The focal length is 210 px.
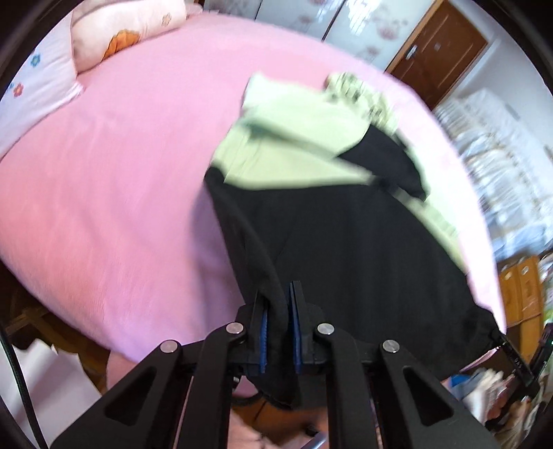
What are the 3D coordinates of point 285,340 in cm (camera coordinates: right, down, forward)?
(0.5, 4.6, 8.4)

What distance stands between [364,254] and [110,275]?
0.26m

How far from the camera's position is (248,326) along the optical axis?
0.259ft

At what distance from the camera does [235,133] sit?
24.5cm

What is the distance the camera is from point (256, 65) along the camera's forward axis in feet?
1.41

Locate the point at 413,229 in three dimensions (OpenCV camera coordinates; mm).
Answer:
(207, -8, 269)

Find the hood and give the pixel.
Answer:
[359, 93]

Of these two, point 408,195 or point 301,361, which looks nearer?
point 301,361

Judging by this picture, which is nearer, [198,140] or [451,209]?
[198,140]

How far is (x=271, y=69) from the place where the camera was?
0.44 m

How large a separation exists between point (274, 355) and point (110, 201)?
21.9cm

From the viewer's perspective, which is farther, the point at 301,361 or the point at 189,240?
the point at 189,240

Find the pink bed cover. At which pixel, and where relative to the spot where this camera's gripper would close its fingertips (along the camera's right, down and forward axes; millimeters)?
(121, 190), offset (-168, -84, 53)

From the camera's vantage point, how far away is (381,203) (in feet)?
0.88

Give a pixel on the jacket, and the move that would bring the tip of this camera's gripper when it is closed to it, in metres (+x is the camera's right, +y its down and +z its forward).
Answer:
(345, 249), offset (0.075, -0.020, 0.085)

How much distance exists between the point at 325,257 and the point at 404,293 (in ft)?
0.39

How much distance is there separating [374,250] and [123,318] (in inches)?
10.65

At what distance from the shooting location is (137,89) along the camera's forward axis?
0.852 feet

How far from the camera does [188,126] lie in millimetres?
249

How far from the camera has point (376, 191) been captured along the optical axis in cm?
27.7
